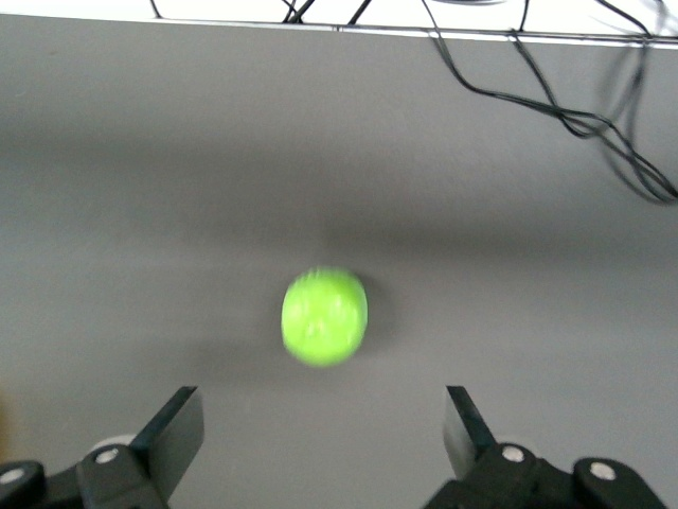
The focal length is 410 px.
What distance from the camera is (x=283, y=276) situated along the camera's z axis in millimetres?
366

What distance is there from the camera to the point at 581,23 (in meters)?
0.349

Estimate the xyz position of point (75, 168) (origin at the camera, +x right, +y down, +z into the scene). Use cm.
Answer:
(-23.7, -7.8, 36.2)

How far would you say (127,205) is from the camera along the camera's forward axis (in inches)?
14.30

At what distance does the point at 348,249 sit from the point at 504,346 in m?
0.166

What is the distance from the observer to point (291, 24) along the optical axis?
1.155 feet

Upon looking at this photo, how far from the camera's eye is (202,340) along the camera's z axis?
14.58 inches

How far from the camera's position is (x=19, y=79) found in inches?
14.04

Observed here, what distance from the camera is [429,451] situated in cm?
37.5

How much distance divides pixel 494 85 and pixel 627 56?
117 millimetres

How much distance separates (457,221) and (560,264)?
10.1 cm

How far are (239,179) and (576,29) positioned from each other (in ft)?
1.048

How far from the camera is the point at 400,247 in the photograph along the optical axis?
14.30 inches

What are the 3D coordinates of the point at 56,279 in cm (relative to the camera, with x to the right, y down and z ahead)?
(-25.8, 2.1, 36.8)

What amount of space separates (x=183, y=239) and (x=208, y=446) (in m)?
0.193

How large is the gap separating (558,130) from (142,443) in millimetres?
380

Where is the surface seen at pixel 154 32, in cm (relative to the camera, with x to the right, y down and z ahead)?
(-16.3, -19.4, 35.3)

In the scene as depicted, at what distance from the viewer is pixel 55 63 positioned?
0.355m
